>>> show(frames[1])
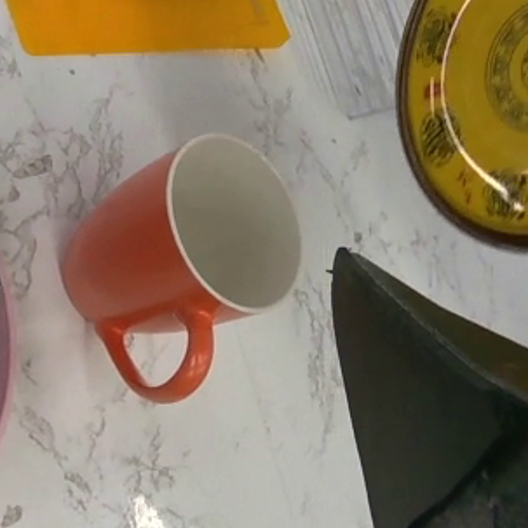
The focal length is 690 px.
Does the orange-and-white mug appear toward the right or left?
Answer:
Left
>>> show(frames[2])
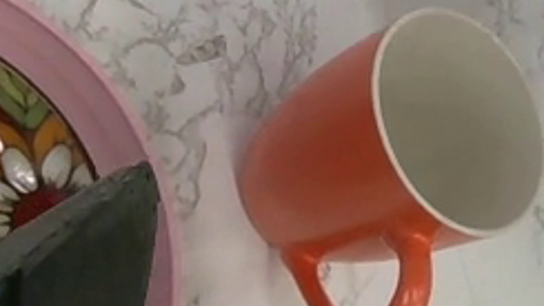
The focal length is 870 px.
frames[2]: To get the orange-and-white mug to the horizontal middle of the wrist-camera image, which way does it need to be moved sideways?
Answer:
Left
